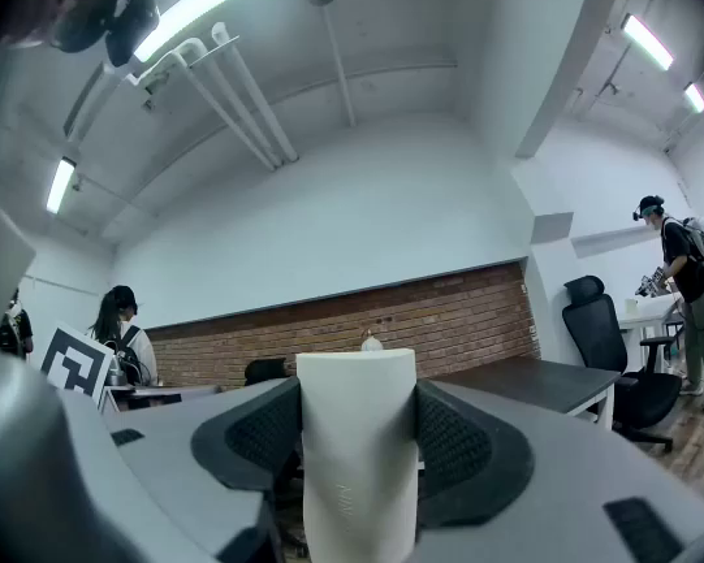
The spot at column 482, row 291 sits 48.6 inches from the camera.
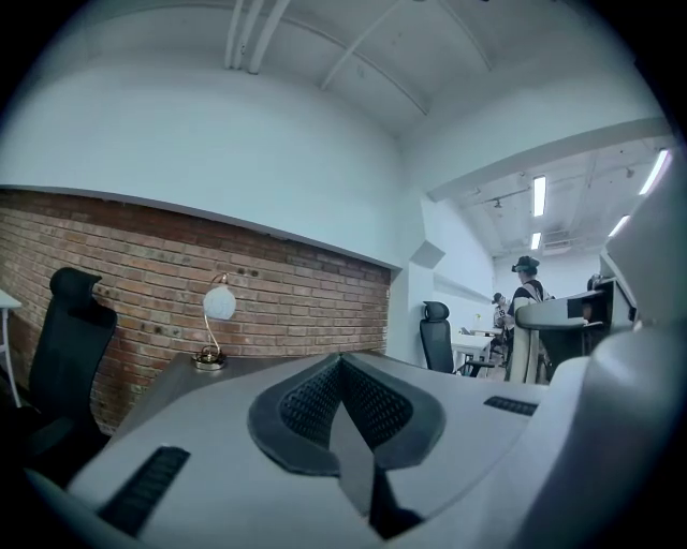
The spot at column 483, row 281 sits 126.2 inches from the camera.
